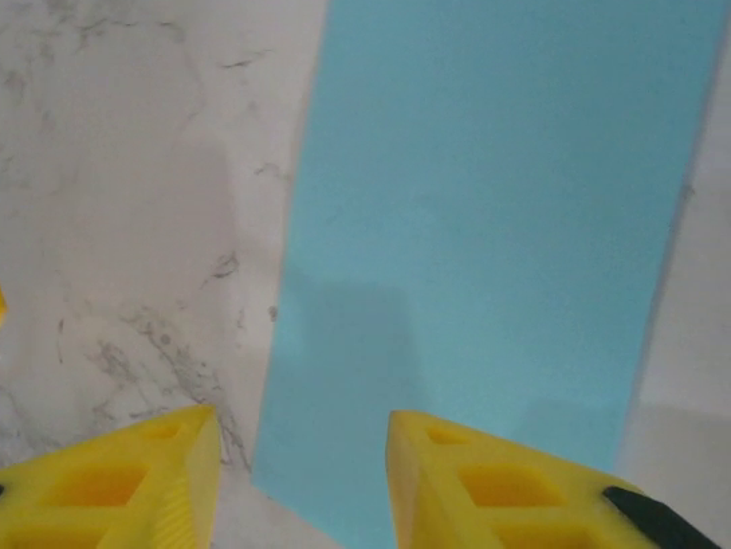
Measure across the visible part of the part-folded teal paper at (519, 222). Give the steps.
Actual size ~ 9.8 cm
Endpoints: (298, 179), (664, 251)
Apparent size = sqrt((664 - 298)**2 + (251 - 179)**2) = 373 px
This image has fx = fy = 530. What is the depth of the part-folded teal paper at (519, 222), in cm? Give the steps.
Distance from the camera = focal length * actual size / apparent size = 530 * 9.8 / 373 = 13.9 cm
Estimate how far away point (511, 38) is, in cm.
12.9
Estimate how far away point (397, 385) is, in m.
0.15
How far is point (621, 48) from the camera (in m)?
0.12
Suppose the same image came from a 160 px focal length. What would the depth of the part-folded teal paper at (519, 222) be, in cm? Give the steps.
Distance from the camera = focal length * actual size / apparent size = 160 * 9.8 / 373 = 4.2 cm
